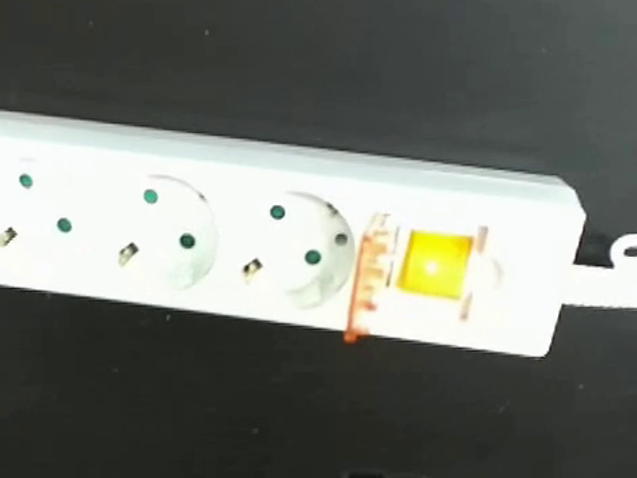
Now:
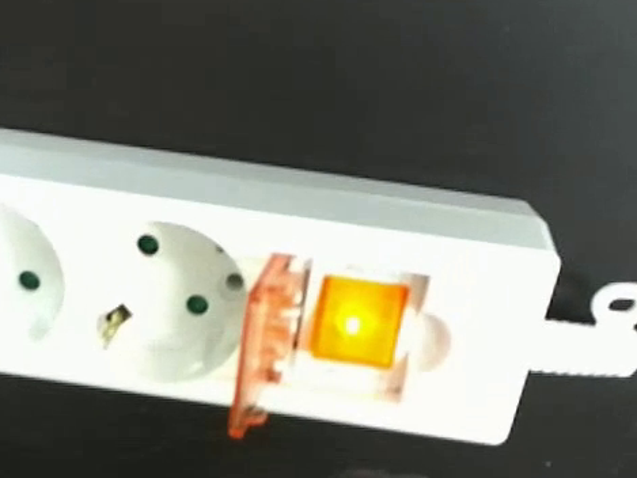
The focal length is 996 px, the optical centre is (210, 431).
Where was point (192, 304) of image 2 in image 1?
[308, 257]
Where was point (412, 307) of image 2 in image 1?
[475, 252]
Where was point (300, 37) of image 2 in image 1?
[390, 57]
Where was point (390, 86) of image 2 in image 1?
[456, 92]
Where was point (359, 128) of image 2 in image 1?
[433, 124]
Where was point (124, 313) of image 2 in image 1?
[257, 264]
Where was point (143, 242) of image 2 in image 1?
[274, 210]
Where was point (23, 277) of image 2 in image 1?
[183, 238]
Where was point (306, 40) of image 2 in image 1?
[394, 59]
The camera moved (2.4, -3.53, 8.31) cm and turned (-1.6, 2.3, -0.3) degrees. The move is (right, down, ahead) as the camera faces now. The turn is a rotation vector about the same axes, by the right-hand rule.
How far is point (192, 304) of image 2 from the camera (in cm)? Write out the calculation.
Match in image 1: (308, 257)
Lens distortion: small
Corrected for the turn = (308, 257) rotated by (1.6, -2.3, 0.3) degrees = (269, 229)
Parallax in x = 269 - 192 = 77 px
Pixels from centre = 269 - 210 = 59 px
Depth = (focal length × move right - pixels from centre × move ahead) / parallax = (996 × 2.4 - 59 × 8.31) / 77 = (2390.4 - 490.29) / 77 = 1900.11 / 77 = 24.7 cm
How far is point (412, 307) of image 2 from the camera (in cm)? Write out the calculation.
Match in image 1: (475, 252)
Lens distortion: small
Corrected for the turn = (475, 252) rotated by (1.6, -2.3, 0.3) degrees = (435, 226)
Parallax in y = 226 - 307 = -81 px
Pixels from centre = 226 - 431 = -205 px
Depth = (focal length × move down - pixels from centre × move ahead) / parallax = (996 × (-3.53) - (-205) × 8.31) / (-81) = (-3515.88 - (-1703.55)) / (-81) = -1812.33 / (-81) = 22.4 cm
